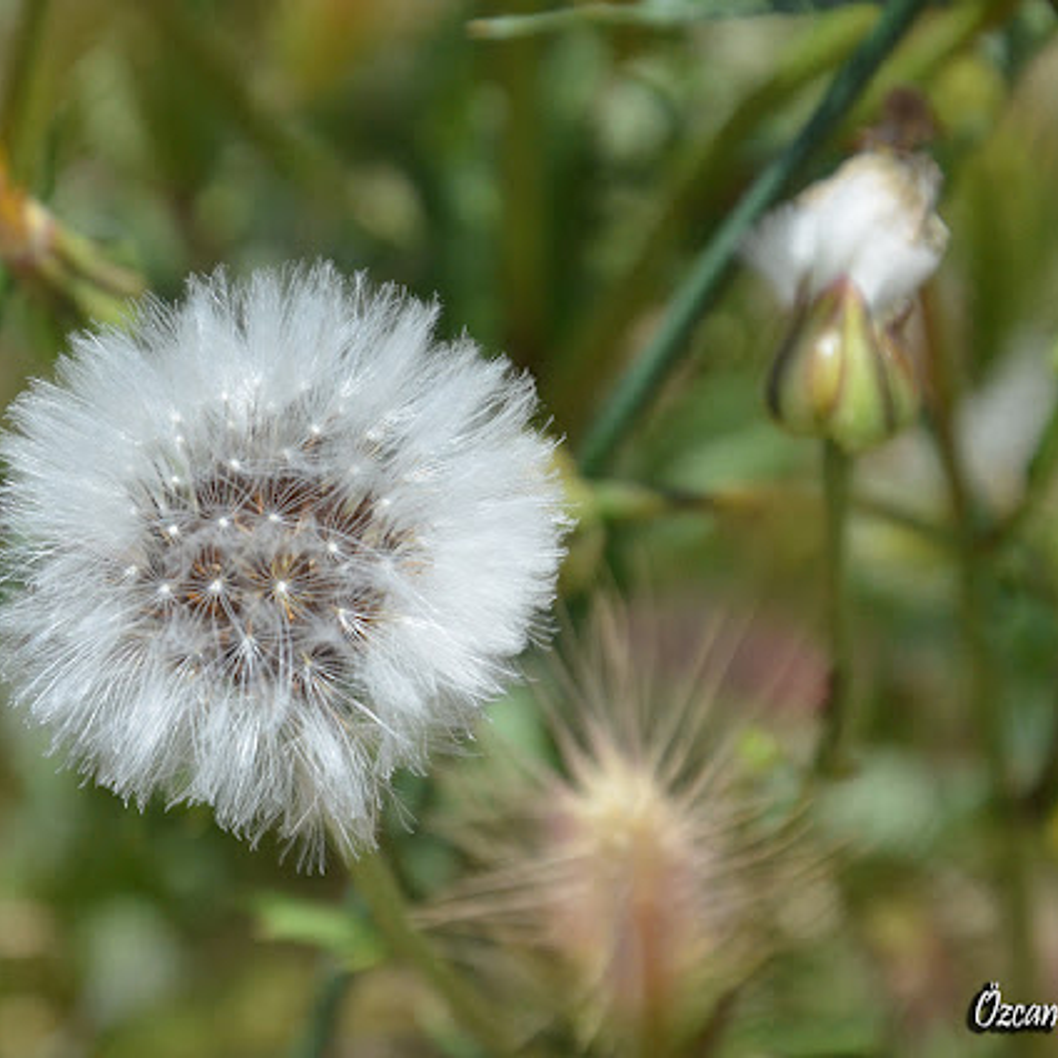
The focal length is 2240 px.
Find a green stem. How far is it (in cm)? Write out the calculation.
Pixel: (837, 615)
Opposite edges: (834, 442), (837, 774)
Apparent size = sqrt((837 - 834)^2 + (774 - 442)^2) = 332 px
True size: about 2.2 cm
Depth = focal length * true size / apparent size = 2240 * 2.2 / 332 = 14.8 cm
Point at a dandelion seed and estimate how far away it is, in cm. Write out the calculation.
Pixel: (273, 550)
Opposite edges: (38, 719), (507, 370)
Apparent size = sqrt((507 - 38)^2 + (719 - 370)^2) = 585 px
True size: about 3.3 cm
Depth = focal length * true size / apparent size = 2240 * 3.3 / 585 = 12.6 cm
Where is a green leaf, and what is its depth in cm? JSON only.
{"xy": [318, 929], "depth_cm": 15.0}
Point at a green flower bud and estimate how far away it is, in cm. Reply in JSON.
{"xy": [842, 375], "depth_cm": 13.4}
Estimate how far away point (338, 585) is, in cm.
12.9
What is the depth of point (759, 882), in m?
0.152
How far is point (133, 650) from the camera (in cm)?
12.6
